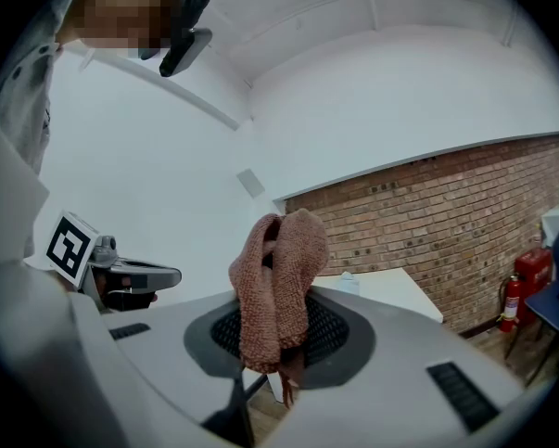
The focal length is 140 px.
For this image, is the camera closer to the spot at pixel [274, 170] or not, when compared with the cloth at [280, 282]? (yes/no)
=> No.
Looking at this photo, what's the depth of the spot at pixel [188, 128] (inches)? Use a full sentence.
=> The spot at pixel [188, 128] lies at roughly 30 in from the camera.
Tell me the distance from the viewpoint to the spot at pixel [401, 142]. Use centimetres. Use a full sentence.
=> Measured from the camera, the spot at pixel [401, 142] is 67 cm away.
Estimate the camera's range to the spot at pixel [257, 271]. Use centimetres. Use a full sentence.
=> Seen from the camera, the spot at pixel [257, 271] lies at a depth of 8 cm.
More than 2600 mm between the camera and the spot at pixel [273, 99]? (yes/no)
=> No.
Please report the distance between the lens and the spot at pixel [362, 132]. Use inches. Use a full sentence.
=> Measured from the camera, the spot at pixel [362, 132] is 32 in away.
